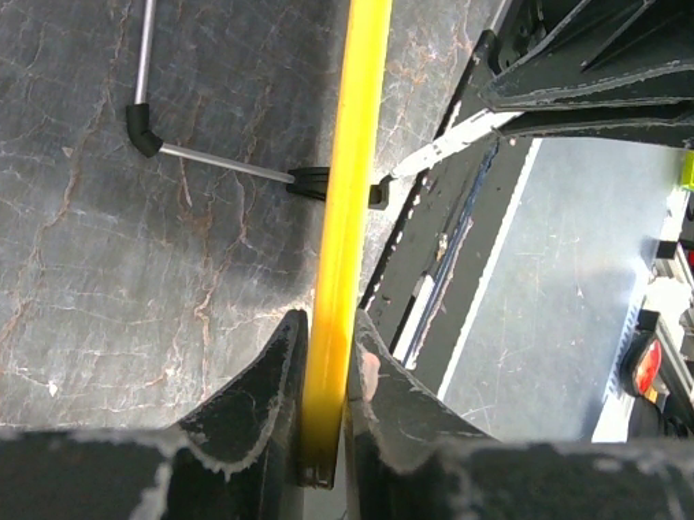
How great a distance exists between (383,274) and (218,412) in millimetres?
338

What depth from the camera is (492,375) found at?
21.31 inches

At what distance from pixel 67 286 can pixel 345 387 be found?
20.8 centimetres

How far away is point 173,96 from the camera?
290mm

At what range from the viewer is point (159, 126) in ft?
0.938

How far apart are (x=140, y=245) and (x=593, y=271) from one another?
56.0cm

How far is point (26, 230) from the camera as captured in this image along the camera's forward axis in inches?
9.71

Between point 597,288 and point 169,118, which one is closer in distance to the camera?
point 169,118

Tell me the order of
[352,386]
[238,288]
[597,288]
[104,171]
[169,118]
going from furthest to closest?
[597,288]
[238,288]
[169,118]
[104,171]
[352,386]

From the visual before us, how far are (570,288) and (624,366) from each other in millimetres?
213

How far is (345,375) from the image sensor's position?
0.338 ft

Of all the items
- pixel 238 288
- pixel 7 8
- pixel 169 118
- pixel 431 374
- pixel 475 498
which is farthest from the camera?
pixel 431 374

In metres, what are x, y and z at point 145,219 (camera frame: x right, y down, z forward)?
(-0.099, -0.020, 0.286)

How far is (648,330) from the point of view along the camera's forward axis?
2.650 feet

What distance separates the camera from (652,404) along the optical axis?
2.897ft

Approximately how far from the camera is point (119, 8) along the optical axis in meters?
0.266

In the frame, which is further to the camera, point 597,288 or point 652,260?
point 652,260

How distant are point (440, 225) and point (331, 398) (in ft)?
1.258

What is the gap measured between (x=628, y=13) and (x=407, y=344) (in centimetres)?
27.6

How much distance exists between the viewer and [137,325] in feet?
0.944

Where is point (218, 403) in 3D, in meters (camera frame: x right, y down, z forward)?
(-0.019, 0.021, 0.086)

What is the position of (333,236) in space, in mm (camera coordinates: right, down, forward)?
(-2, -4, 92)

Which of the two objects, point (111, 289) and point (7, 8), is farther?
point (111, 289)
